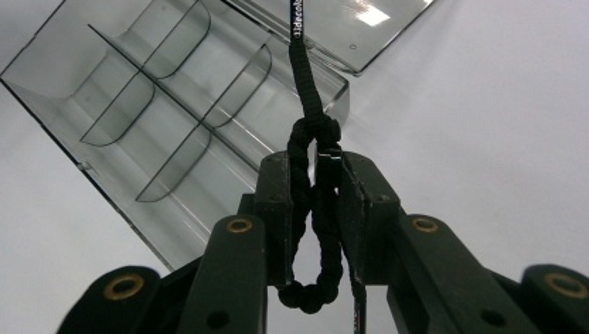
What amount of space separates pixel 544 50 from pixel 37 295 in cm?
35.2

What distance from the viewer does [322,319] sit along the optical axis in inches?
6.58

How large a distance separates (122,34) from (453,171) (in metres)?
0.249

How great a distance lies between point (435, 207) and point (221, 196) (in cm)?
12.4

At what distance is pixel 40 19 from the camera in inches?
10.25

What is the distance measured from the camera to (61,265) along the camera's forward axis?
211 millimetres

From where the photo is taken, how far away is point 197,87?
0.208 m

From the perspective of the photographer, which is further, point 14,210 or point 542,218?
point 14,210

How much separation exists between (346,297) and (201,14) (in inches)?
7.97

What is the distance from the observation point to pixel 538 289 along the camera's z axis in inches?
2.05

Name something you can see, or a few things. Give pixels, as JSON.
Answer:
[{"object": "black braided cord", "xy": [316, 211]}]

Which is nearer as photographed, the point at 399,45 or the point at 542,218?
the point at 542,218

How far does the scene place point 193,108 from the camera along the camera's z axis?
0.675ft

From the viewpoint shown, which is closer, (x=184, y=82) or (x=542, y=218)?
(x=542, y=218)

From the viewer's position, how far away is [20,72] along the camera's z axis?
7.69 inches

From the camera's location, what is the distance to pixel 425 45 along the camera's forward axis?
0.184m

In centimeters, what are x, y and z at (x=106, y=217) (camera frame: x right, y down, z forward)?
(-12.8, 3.4, 21.0)

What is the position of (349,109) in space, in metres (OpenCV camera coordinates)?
(0.032, -0.033, 0.179)
